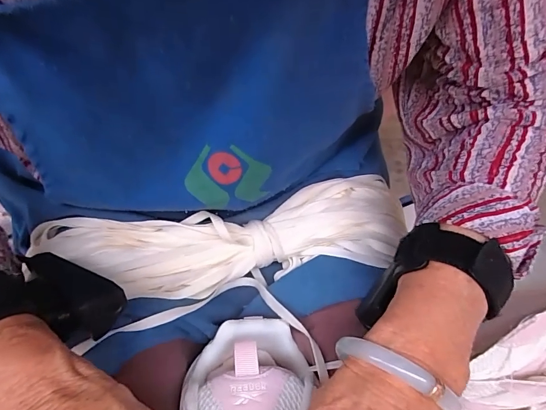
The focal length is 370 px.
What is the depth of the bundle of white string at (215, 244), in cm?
31.9
